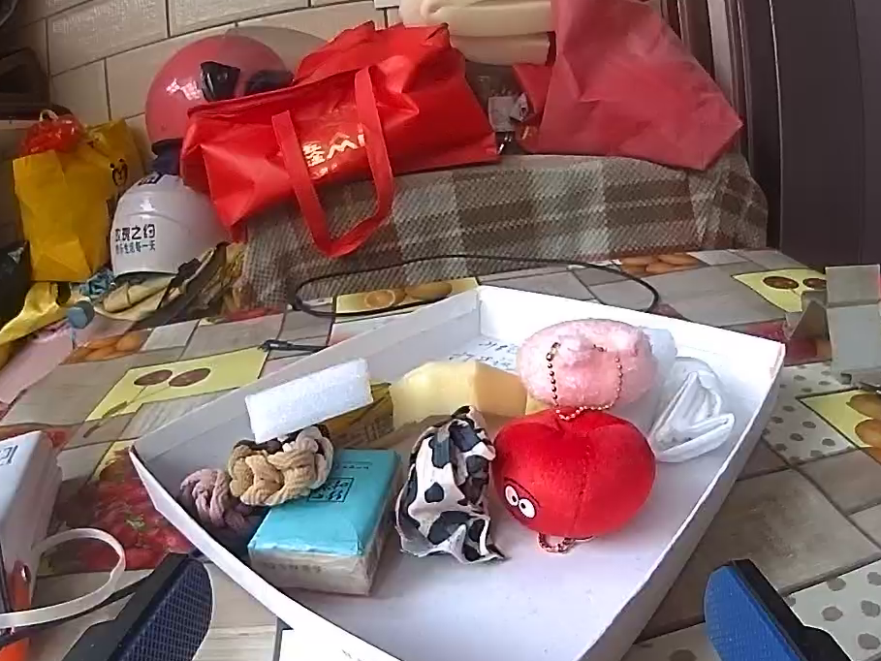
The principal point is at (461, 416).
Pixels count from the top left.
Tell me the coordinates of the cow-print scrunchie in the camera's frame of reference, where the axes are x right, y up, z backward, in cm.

(-0.4, -3.7, -23.3)

